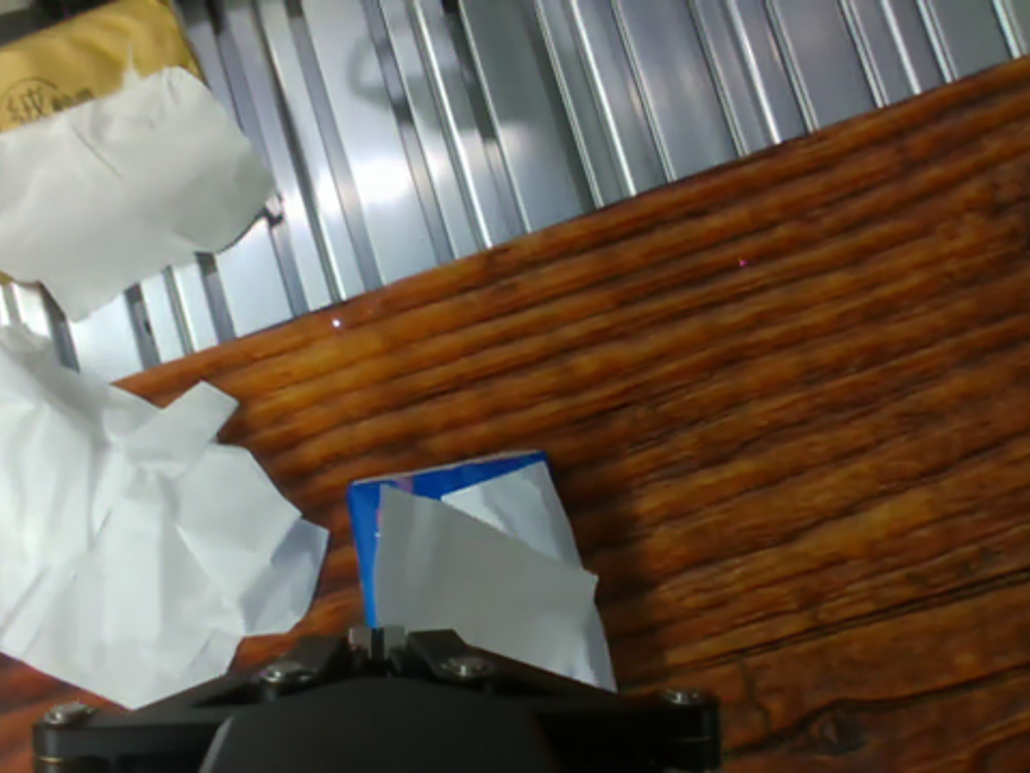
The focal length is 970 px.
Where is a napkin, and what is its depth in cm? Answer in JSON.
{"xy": [142, 550], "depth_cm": 44.2}
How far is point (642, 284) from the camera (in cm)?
49.3
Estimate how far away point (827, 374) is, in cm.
48.8
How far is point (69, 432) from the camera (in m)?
0.457
